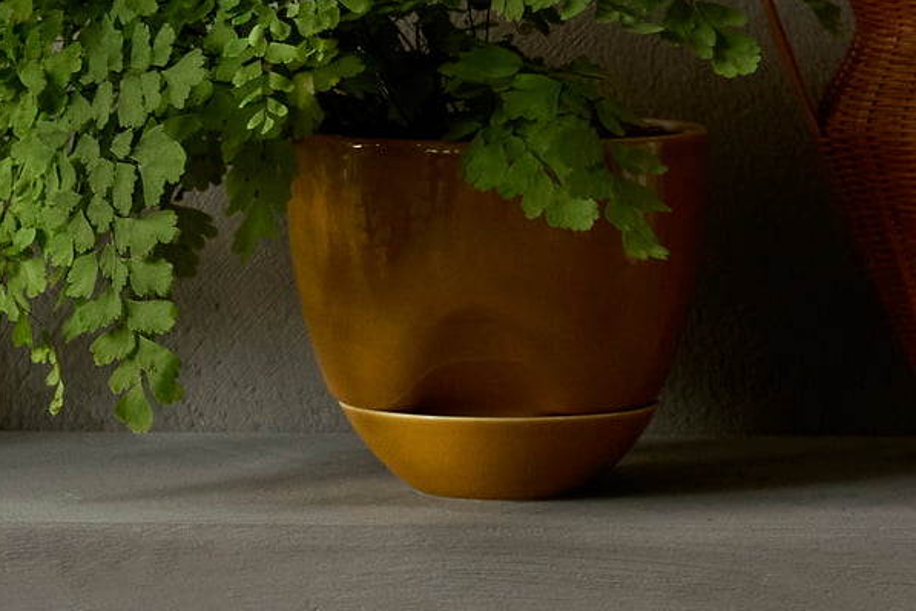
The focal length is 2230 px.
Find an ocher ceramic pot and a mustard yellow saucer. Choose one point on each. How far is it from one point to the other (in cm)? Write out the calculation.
Ocher ceramic pot: at (487, 315), depth ≈ 91.9 cm
Mustard yellow saucer: at (497, 449), depth ≈ 92.3 cm
Gap in the image plane ≈ 5.6 cm
Depth gap = 92.3 - 91.9 = 0.4 cm
Distance = √(gap in the image plane² + depth gap²) = √(5.6² + 0.4²) = 5.6 cm
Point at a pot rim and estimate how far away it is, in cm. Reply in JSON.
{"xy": [458, 148], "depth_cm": 91.2}
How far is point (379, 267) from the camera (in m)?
0.927
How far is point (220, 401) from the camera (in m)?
1.122
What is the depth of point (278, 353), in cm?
111.9
